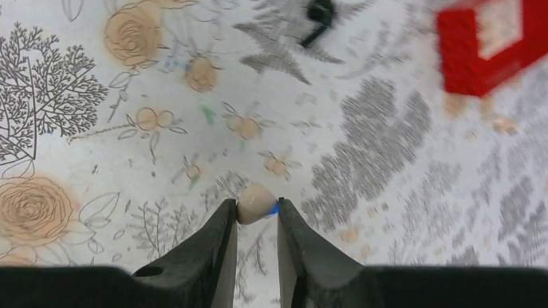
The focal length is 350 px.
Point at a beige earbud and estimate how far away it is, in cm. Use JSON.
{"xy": [256, 203], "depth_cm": 13.7}
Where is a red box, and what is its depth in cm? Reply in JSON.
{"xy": [502, 27], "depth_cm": 27.3}
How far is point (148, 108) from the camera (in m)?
0.189
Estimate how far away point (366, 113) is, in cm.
24.9
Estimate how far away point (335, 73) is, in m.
0.229
